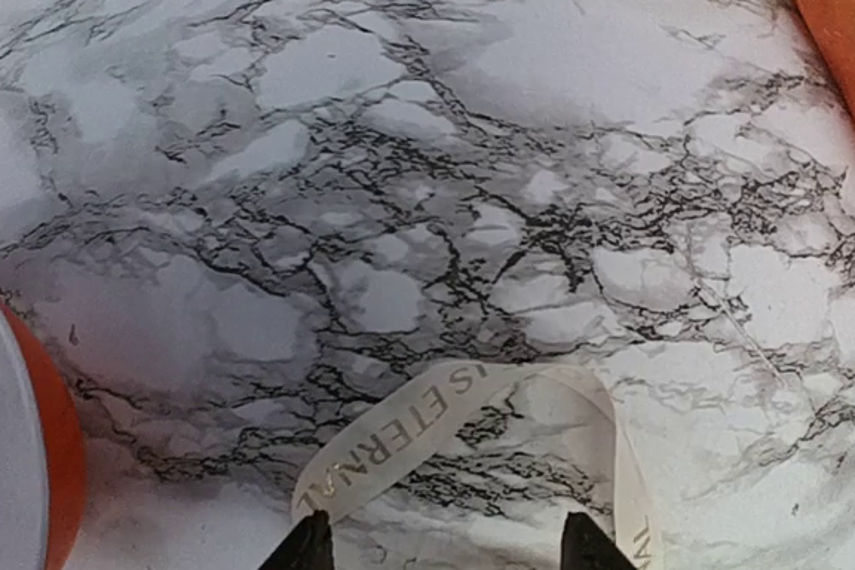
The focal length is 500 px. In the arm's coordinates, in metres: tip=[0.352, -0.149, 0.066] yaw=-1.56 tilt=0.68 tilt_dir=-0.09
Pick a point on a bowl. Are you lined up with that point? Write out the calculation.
Bowl: pixel (21, 454)
Where the gripper would land, going straight down: (433, 492)
Error right in the picture ~ -0.108 m
Error up in the picture ~ 0.009 m
Picture right, in the arm's axes = (cos(yaw), sin(yaw)) = (cos(-1.56), sin(-1.56)) = (0.011, -1.000)
Picture up, in the arm's axes = (-sin(yaw), cos(yaw)) = (1.000, 0.011)
Move = error right * picture right + error up * picture up = -0.108 * (0.011, -1.000) + 0.009 * (1.000, 0.011) = (0.008, 0.108) m
Target = tip + move = (0.352, -0.149) + (0.008, 0.108) = (0.360, -0.041) m
Distance to move = sqrt(0.008**2 + 0.108**2) = 0.108 m
Lined up (within 0.02 m)? 0.108 >= 0.02, so no
